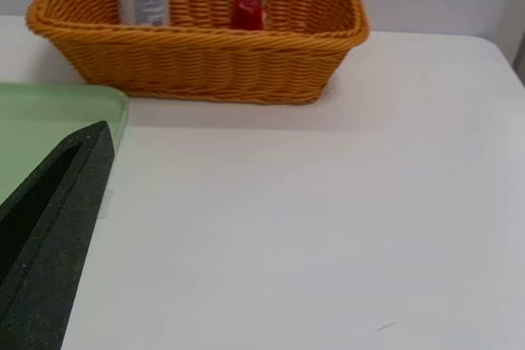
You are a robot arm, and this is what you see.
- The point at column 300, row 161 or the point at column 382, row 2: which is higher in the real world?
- the point at column 382, row 2
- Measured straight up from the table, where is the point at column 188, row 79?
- ~1.1 inches
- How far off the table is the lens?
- ~12.1 inches
